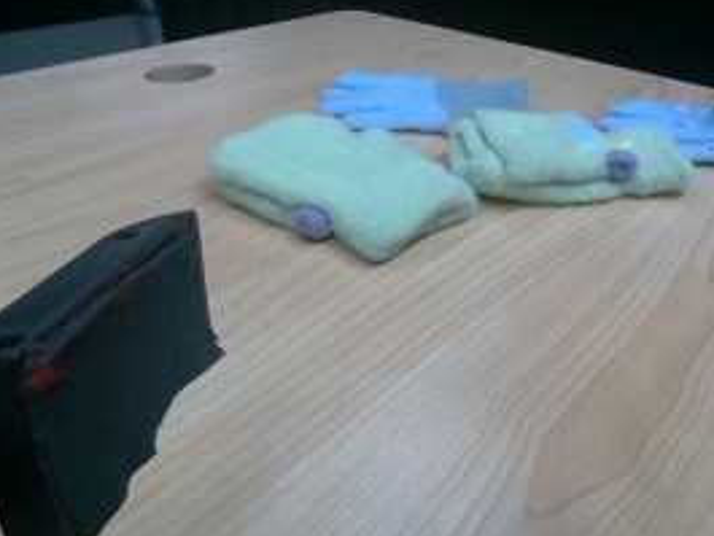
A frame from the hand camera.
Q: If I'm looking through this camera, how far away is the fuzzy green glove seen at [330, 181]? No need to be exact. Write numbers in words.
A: two hundred fifty millimetres
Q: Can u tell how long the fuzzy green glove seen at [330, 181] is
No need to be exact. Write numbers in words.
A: one hundred thirteen millimetres
